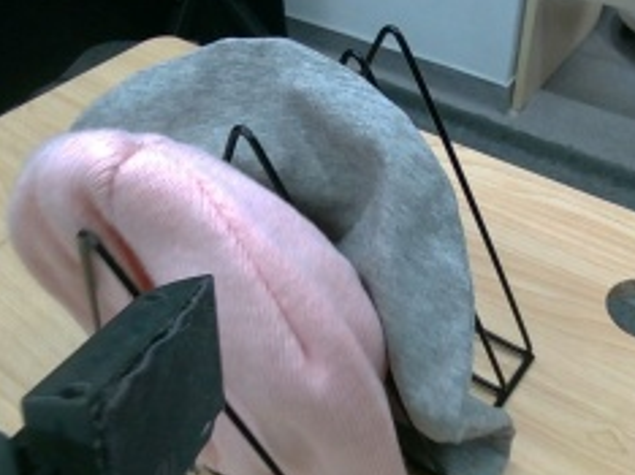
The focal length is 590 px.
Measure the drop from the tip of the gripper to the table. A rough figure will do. 8 inches.
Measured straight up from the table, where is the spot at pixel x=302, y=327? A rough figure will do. 6 inches.
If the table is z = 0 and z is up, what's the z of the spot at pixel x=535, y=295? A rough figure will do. 0 inches.
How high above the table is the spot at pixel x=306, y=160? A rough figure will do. 6 inches.
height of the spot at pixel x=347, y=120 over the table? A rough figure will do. 7 inches.
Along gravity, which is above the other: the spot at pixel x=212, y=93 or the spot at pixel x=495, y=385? The spot at pixel x=212, y=93.
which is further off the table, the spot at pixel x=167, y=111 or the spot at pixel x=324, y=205 The spot at pixel x=167, y=111.
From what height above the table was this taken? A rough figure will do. 12 inches.
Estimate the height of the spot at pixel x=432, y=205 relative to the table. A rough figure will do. 6 inches.
